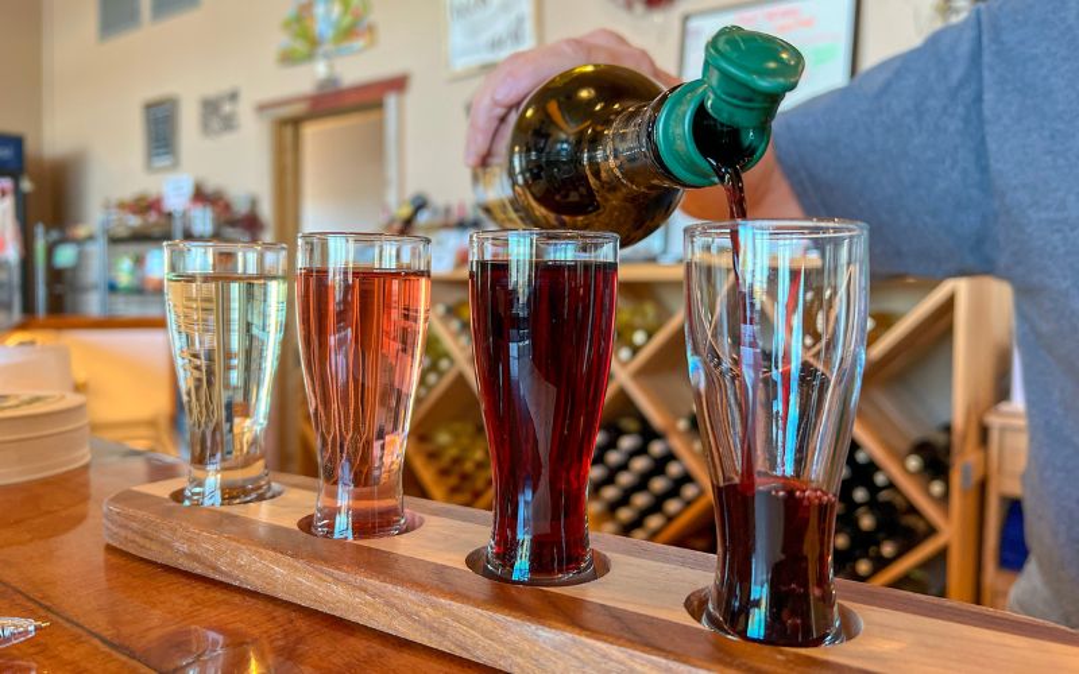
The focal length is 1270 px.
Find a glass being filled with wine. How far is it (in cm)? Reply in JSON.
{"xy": [774, 414], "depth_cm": 48.8}
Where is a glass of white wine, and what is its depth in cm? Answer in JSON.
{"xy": [224, 360], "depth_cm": 61.7}
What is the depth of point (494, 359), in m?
0.54
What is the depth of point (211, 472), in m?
0.62
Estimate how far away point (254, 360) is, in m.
0.62
